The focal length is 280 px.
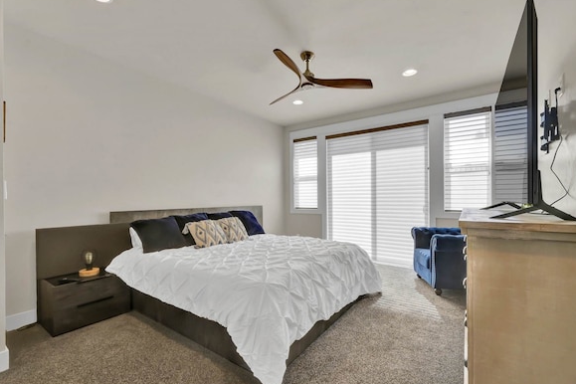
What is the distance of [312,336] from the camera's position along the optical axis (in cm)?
220

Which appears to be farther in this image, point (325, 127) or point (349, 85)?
point (325, 127)

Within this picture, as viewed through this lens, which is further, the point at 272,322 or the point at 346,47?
the point at 346,47

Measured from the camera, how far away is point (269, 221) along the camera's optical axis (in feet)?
17.7

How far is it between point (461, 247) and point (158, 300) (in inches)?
122

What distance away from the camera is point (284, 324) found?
1.69 metres

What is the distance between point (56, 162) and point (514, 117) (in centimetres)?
369

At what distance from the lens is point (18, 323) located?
8.07 feet

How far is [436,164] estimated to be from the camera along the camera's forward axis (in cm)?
410

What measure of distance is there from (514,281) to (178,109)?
392 cm

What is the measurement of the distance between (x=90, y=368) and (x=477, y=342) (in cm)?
230

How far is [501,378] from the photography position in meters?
0.99

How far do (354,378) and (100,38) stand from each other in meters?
3.58

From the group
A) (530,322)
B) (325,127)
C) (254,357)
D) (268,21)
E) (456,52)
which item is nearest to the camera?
(530,322)

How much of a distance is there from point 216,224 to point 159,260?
88cm

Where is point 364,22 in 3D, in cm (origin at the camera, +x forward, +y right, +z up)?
(237, 66, 146)

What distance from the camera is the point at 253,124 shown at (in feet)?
16.5

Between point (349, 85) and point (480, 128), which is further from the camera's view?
point (480, 128)

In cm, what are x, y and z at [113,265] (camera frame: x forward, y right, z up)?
(273, -173, -73)

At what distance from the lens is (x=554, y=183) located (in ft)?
5.80

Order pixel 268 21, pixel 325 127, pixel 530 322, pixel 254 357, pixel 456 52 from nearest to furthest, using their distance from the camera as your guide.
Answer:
pixel 530 322
pixel 254 357
pixel 268 21
pixel 456 52
pixel 325 127

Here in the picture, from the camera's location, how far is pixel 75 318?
94.8 inches

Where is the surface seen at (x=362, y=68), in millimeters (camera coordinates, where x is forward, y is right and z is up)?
(3206, 868, 1444)
